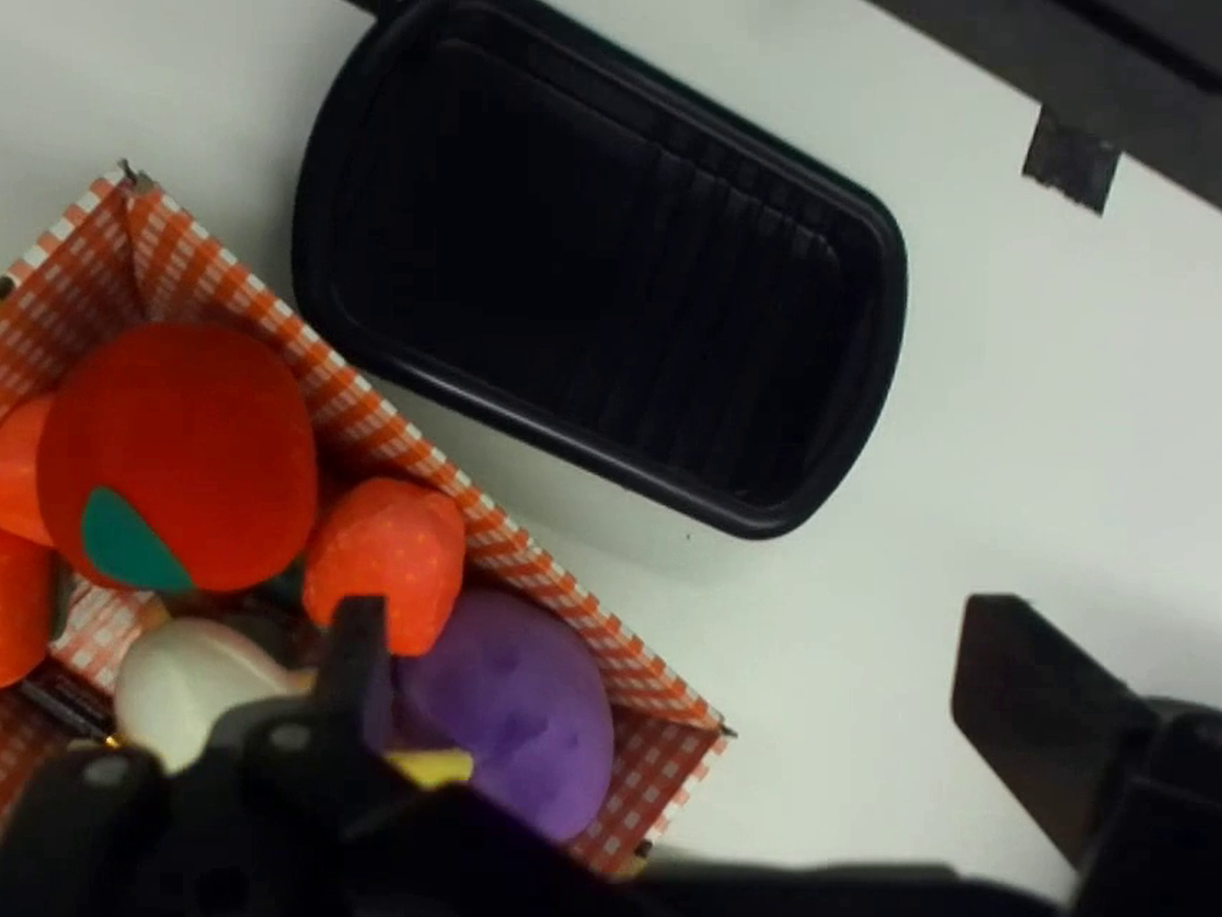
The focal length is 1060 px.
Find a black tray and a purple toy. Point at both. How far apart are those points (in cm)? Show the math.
Black tray: pixel (605, 262), depth ≈ 43.5 cm
Purple toy: pixel (531, 721), depth ≈ 32.1 cm
Difference across the image ≈ 16.9 cm
Depth difference = 43.5 − 32.1 = 11.4 cm
Total distance = √(difference across the image² + depth difference²) = √(16.9² + 11.4²) = 20.4 cm
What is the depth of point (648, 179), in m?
0.437
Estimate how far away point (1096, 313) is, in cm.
50.0
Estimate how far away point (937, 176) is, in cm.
47.5
